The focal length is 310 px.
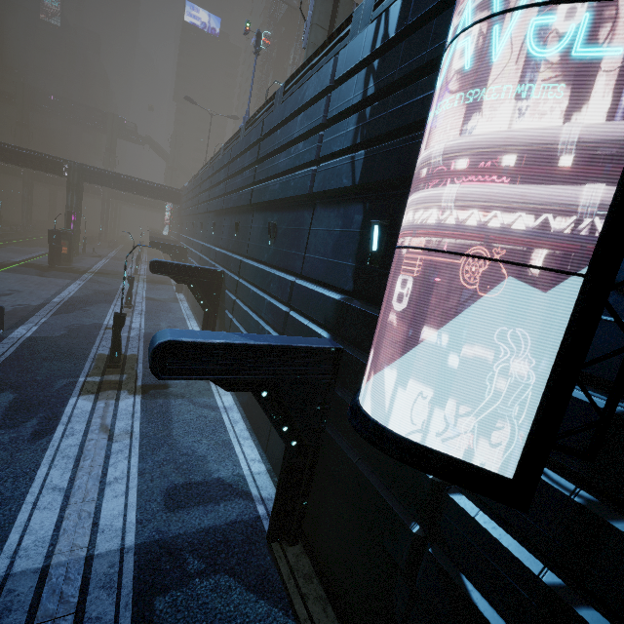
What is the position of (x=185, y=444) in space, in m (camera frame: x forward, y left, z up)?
(10.06, 4.07, -4.26)

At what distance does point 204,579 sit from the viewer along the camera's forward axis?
245 inches

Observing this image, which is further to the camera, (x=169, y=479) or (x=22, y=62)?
(x=22, y=62)

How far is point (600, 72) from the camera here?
3201 mm

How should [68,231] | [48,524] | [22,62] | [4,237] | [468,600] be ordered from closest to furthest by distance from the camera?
[468,600] < [48,524] < [68,231] < [4,237] < [22,62]

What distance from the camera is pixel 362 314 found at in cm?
617

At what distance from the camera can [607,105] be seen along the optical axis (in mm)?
3088

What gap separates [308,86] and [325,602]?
13129mm

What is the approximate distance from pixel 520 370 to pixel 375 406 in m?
2.56

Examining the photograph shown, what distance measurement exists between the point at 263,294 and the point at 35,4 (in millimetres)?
118851

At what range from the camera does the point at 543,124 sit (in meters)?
3.62

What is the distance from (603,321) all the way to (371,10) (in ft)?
29.2

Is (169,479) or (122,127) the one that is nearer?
(169,479)

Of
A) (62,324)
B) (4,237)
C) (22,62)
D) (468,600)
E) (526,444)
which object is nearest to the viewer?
(526,444)

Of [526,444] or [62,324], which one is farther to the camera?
[62,324]

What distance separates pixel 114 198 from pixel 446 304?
85.7m

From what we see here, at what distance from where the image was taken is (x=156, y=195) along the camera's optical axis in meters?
44.6

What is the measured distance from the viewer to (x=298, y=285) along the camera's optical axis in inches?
346

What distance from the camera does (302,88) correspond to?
9891mm

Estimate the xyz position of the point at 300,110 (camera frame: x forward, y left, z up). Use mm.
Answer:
(10039, 361, 6478)

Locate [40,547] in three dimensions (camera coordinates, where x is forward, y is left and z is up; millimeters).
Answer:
(6215, 5409, -4690)

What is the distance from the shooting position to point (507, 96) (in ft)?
13.4

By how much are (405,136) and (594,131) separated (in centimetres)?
326
